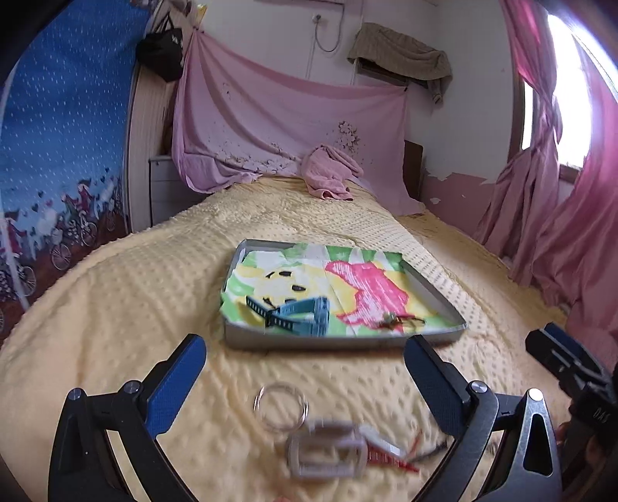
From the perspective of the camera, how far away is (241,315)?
0.282m

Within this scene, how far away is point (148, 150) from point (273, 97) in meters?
0.889

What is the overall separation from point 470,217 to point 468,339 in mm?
1194

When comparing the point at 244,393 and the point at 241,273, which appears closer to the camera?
the point at 244,393

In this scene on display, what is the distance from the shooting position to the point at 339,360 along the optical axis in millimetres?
247

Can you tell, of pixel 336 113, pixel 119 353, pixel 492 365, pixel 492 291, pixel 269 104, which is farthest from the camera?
pixel 336 113

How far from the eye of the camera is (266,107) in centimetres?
131.6

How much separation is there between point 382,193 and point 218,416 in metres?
1.584

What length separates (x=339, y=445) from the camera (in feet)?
0.467

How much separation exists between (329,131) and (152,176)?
3.973 ft

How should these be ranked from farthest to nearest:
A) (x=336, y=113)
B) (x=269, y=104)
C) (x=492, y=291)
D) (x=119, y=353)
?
(x=336, y=113) > (x=269, y=104) > (x=492, y=291) > (x=119, y=353)

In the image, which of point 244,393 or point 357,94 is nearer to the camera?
point 244,393

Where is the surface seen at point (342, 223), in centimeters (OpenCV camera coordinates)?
(12.4, -15.3, 78.7)

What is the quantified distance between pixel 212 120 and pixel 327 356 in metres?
1.515

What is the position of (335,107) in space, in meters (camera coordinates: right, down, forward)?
(0.218, -1.166, 1.421)

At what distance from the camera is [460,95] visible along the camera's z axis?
107.3 cm

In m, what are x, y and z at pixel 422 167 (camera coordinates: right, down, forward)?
(0.967, -0.841, 1.659)

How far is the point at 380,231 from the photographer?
2.500 feet

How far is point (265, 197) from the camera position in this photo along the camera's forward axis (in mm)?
932

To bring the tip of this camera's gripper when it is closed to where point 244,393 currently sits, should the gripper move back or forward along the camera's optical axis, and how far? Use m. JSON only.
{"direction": "forward", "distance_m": 0.058}

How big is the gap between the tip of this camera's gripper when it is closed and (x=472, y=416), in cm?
9.8

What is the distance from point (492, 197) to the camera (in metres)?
0.923

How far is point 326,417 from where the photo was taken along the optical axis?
0.183 metres

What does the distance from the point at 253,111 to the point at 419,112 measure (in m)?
1.306

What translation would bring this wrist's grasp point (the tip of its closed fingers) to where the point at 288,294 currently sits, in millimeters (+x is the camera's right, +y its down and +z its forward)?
(-25, 3, 229)

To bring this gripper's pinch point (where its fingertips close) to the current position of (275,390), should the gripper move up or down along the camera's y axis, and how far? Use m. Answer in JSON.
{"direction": "down", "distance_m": 0.077}
